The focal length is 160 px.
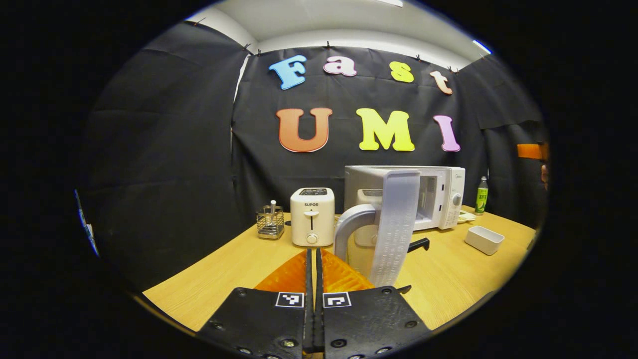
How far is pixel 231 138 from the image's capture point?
76.9 centimetres

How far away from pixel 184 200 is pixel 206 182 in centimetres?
15.6

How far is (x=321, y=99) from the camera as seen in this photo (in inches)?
31.55

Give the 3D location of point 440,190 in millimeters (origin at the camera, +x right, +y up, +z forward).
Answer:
(388, -31, 391)

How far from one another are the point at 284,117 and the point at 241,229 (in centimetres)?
77.2

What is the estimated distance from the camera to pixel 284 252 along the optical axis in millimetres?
370

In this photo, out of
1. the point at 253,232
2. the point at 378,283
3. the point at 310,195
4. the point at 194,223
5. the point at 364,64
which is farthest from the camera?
the point at 364,64

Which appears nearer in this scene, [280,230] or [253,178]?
[280,230]

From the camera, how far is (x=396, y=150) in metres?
0.803

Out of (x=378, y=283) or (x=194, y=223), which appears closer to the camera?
(x=378, y=283)

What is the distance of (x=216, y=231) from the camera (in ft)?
2.210

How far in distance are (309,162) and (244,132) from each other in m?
0.410

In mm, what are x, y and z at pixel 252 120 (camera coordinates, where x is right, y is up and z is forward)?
(-359, 391, 782)

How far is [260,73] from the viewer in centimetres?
76.6

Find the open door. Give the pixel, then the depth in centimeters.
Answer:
[396, 224], 11.7 centimeters

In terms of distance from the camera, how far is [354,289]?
75 mm

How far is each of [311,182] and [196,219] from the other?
24.40 inches

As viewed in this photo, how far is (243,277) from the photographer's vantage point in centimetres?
24.6
